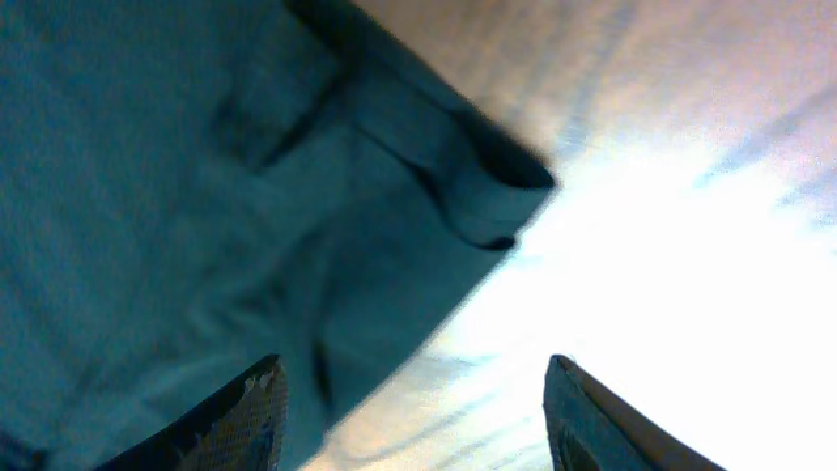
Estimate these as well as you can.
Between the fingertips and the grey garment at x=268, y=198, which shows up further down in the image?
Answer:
The fingertips
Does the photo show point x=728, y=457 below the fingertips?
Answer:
Yep
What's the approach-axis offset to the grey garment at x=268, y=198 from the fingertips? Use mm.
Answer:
114 mm
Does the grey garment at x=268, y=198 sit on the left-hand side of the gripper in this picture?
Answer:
Yep
